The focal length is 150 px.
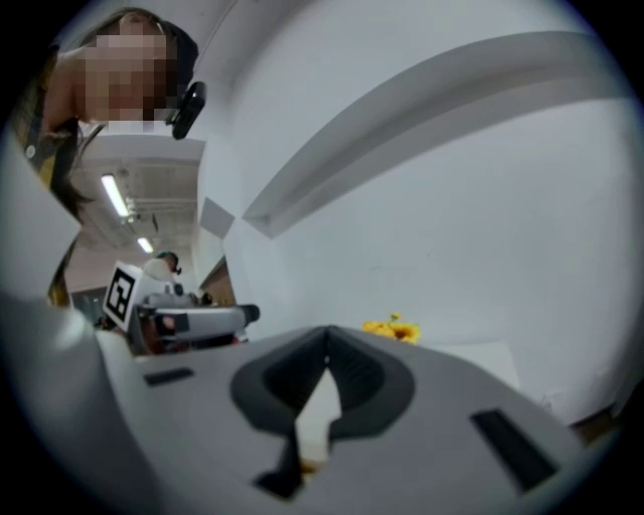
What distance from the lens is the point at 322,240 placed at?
63.0 cm

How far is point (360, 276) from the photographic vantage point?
1.751ft

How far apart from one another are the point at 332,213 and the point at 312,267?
0.257 meters

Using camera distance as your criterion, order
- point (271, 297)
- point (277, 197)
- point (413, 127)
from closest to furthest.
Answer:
point (413, 127), point (277, 197), point (271, 297)

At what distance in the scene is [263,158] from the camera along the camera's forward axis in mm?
570

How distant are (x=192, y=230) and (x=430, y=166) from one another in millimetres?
4814

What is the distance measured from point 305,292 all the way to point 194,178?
2.894m

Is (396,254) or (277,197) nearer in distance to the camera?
(396,254)

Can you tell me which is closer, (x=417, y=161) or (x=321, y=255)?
(x=417, y=161)

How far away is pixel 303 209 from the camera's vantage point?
676 millimetres

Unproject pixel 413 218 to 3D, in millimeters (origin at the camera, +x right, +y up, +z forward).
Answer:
(254, 102, 398)

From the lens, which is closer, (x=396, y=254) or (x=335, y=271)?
(x=396, y=254)

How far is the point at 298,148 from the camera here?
1.406 ft

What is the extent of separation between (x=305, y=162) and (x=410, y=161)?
1.159ft

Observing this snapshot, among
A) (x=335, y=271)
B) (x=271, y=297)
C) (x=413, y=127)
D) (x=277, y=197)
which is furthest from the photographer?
(x=271, y=297)

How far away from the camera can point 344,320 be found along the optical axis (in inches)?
23.78

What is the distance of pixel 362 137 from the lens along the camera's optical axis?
43.8 centimetres

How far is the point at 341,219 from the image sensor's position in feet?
1.824

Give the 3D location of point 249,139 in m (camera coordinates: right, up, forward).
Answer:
(-0.412, 0.621, 0.657)

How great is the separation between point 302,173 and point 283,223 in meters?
0.303

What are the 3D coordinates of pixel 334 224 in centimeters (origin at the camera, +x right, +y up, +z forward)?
(3.7, 11.2, 57.9)

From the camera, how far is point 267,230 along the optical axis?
2.854ft

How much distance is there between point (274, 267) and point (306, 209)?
1.288ft
